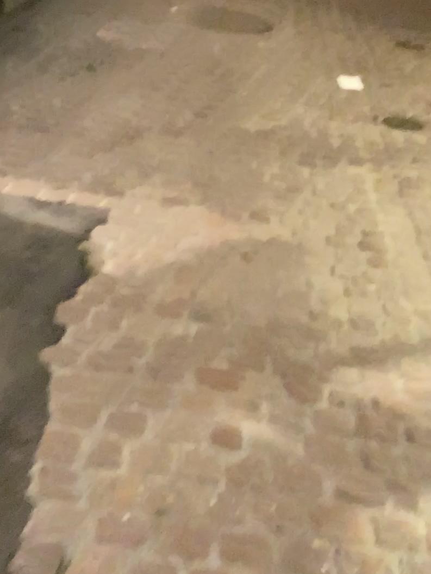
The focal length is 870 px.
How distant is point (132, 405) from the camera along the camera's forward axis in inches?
79.4

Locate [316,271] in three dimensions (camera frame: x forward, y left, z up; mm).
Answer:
(2813, -321, 50)

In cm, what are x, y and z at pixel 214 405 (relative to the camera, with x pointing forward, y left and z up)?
(207, 0, -28)

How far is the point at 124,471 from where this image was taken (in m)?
1.81

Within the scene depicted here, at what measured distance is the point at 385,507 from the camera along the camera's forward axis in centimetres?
185

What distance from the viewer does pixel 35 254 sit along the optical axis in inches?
103

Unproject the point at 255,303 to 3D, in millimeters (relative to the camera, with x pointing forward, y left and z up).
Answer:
(2552, -115, -49)

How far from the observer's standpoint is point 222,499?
178 centimetres

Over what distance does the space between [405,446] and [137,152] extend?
6.26ft

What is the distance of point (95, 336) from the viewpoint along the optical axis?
7.41ft

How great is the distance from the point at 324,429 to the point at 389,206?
1585 mm

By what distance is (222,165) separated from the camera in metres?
3.57

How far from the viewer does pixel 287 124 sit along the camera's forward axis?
418cm

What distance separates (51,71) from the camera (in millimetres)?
4376
